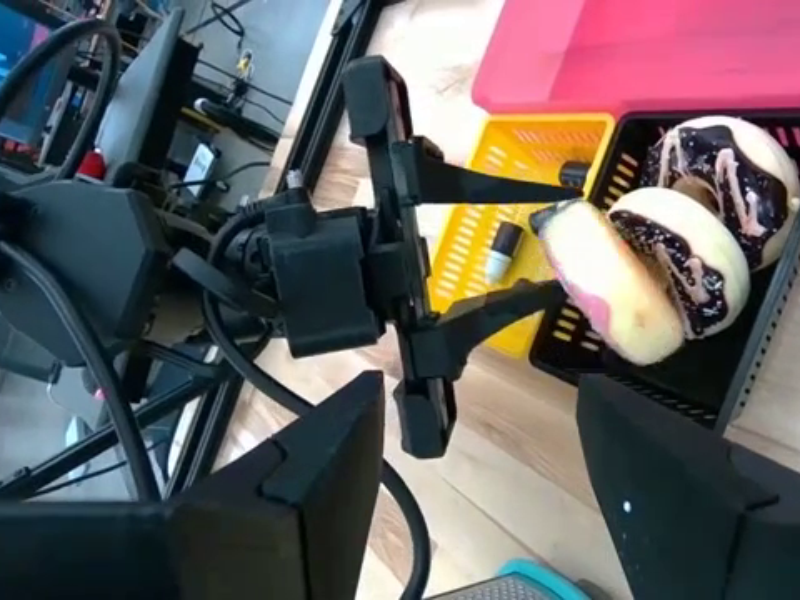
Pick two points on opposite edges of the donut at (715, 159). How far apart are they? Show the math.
Real size ≈ 7.2 cm
Edge pixels: (669, 132), (791, 225)
Size in pixels = √((791 − 669)² + (225 − 132)²) = 153 px
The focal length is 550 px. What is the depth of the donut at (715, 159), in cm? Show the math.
Depth = focal length × real size ÷ size in pixels = 550 × 7.2 ÷ 153 = 25.9 cm
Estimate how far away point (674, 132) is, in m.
0.271
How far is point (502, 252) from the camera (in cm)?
40.8
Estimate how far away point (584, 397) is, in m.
0.101
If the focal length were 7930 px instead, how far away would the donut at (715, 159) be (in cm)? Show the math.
Depth = focal length × real size ÷ size in pixels = 7930 × 7.2 ÷ 153 = 373.2 cm
